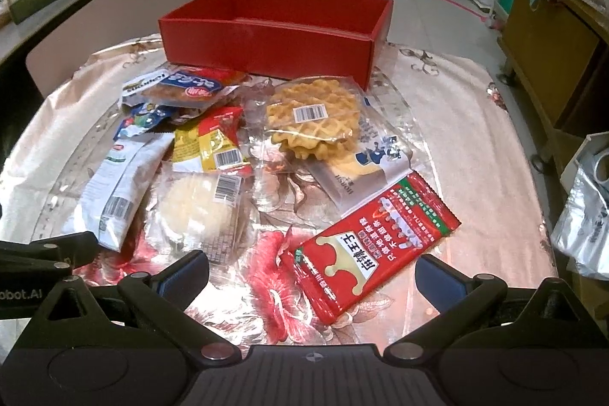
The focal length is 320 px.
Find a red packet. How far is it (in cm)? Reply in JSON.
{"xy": [375, 244], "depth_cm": 23.1}
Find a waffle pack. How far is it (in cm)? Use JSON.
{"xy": [315, 120], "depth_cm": 25.5}
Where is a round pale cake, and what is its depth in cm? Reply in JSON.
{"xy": [199, 210], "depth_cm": 21.3}
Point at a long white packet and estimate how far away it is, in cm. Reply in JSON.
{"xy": [122, 184], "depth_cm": 24.3}
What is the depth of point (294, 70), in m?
0.352
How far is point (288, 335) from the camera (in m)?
0.202
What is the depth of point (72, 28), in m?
0.354
